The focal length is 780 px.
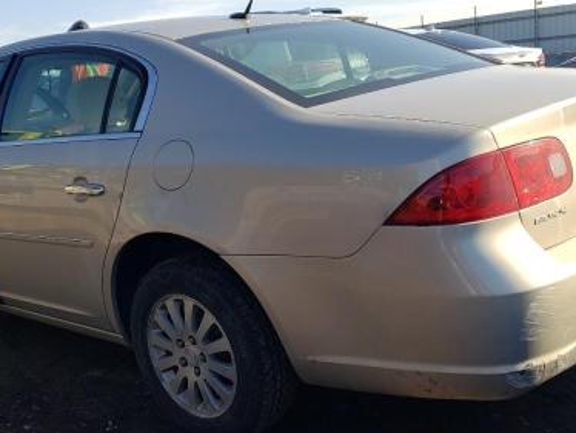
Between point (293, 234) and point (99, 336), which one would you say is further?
point (99, 336)

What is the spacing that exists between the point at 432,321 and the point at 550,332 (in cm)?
35

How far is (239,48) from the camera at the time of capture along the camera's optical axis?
3.26m

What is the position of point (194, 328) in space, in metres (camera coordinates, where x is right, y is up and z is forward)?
(-0.36, -0.44, 3.04)

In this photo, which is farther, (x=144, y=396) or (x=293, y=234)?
(x=144, y=396)

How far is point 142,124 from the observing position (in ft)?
10.2

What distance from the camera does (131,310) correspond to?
10.6 feet

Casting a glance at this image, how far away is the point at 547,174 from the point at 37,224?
217 cm

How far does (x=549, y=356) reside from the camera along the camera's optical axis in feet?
8.05

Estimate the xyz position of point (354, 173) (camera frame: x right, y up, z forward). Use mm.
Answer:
(206, 134, 2475)

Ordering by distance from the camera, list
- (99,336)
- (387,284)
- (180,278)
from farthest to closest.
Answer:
(99,336) > (180,278) > (387,284)

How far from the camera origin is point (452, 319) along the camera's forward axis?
239 cm

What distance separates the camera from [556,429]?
10.2ft

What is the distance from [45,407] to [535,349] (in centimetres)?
223

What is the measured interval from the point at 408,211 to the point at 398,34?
186 centimetres

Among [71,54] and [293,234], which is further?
[71,54]

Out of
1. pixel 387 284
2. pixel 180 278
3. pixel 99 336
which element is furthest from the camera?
pixel 99 336

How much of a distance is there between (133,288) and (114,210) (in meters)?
0.41

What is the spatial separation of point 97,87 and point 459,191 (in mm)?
1766

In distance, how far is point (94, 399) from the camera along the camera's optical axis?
3.60m

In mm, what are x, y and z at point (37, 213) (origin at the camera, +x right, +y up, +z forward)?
(-1135, 15, 3471)

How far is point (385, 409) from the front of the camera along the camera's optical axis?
133 inches

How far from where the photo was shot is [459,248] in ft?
7.73
